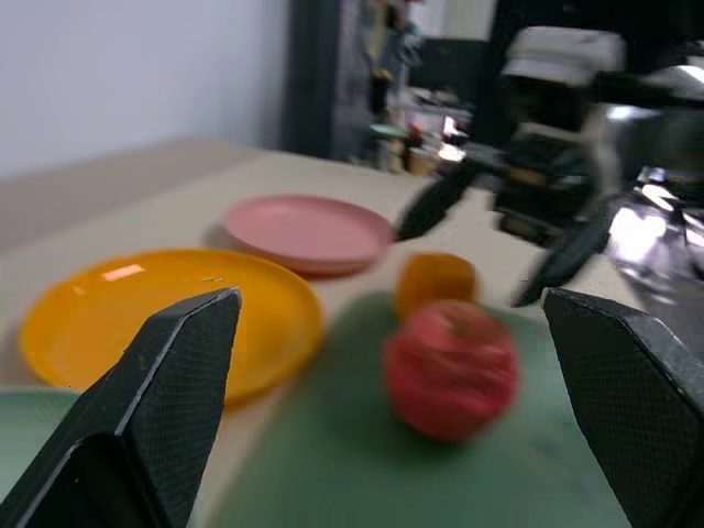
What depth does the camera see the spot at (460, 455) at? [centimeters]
23.6 centimeters
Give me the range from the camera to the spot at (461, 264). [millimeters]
336 millimeters
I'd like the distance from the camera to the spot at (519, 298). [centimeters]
20.8 centimeters
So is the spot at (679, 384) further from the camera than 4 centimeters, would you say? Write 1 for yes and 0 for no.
1
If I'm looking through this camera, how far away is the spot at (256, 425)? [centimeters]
24.2 centimeters
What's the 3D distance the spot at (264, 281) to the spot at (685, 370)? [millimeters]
333 millimeters
